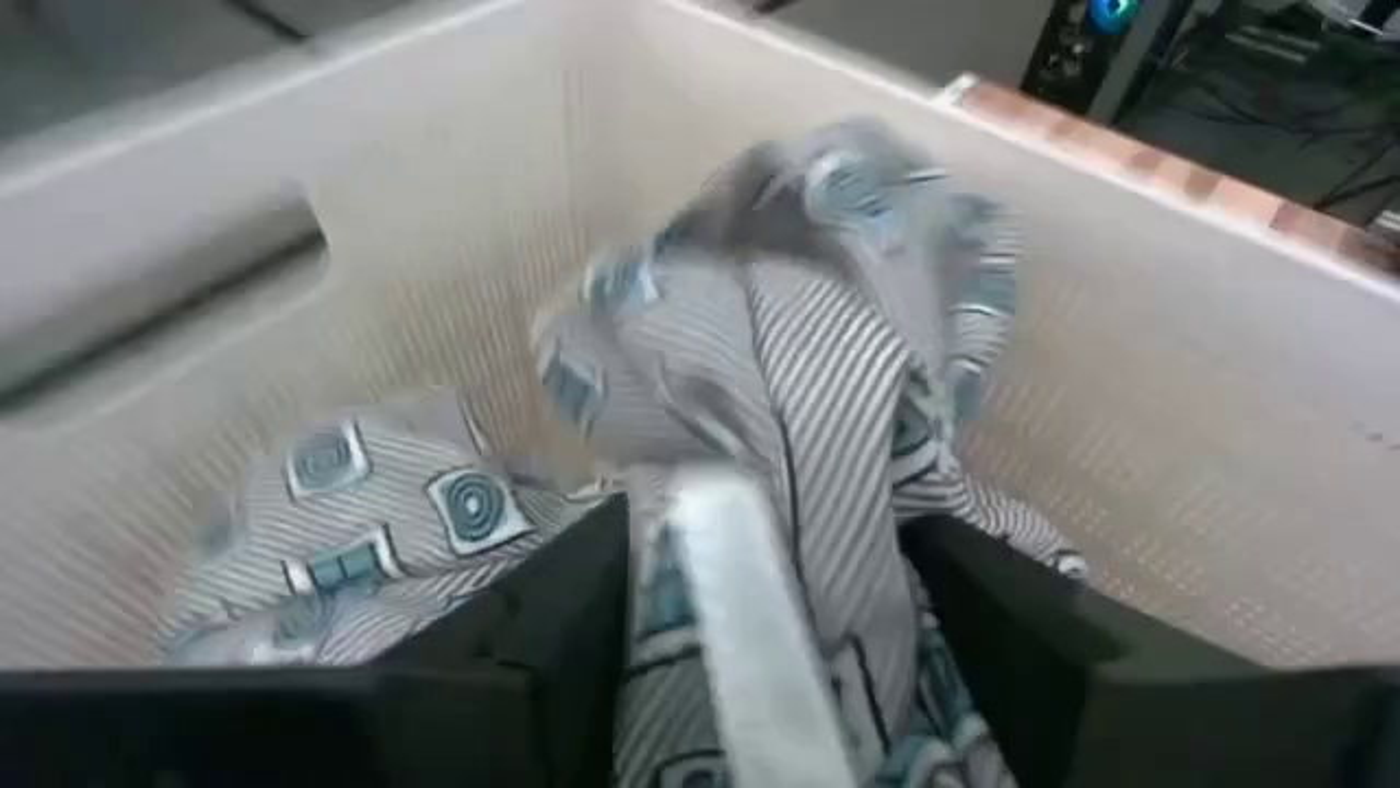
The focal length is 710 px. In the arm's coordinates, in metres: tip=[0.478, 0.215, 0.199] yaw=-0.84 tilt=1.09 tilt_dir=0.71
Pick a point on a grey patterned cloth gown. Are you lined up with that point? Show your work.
Grey patterned cloth gown: pixel (810, 416)
Going straight down, the gripper lands at: (770, 524)
Error right in the image ≈ 0.004 m
Error up in the image ≈ 0.004 m
Image right, in the arm's axes = (cos(yaw), sin(yaw)) = (cos(-0.84), sin(-0.84)) = (0.667, -0.745)
Image up, in the arm's axes = (-sin(yaw), cos(yaw)) = (0.745, 0.667)
Move = error right × image right + error up × image up = 0.004 × (0.667, -0.745) + 0.004 × (0.745, 0.667) = (0.006, 0.000) m
Target = tip + move = (0.478, 0.215) + (0.006, 0.000) = (0.484, 0.215) m
Length of the move = √(0.006² + 0.000²) = 0.006 m
Lined up (within 0.02 m)? 0.006 < 0.02, so yes
